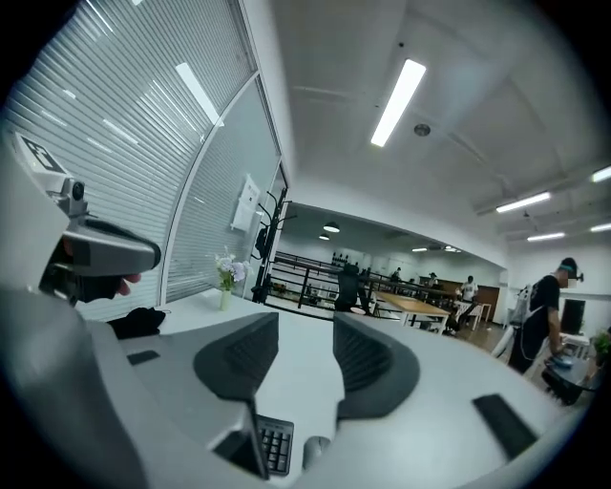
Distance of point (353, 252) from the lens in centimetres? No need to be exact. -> ~463 cm
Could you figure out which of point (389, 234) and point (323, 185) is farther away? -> point (389, 234)
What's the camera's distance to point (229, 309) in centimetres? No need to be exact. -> ~76 cm
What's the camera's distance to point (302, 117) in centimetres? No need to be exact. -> ~203 cm
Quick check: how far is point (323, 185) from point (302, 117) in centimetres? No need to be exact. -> ~133 cm
